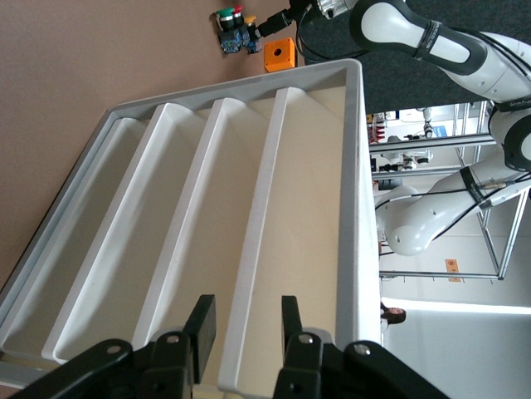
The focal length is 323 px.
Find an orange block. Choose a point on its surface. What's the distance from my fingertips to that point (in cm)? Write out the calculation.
Where the fingertips would meet: pixel (248, 325), depth ≈ 16.4 cm
Orange block: pixel (280, 55), depth ≈ 84.9 cm
Ahead = object depth − fingertip depth = 84.9 − 16.4 = 68.5 cm
Right of the fingertips ≈ 4.2 cm
Down from the fingertips ≈ -45.3 cm
Distance = √(ahead² + right² + down²) = √(68.5² + 4.2² + (-45.3)²) = 82.2 cm
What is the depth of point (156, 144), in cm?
32.5
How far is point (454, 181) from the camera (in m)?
0.736
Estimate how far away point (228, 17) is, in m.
0.627
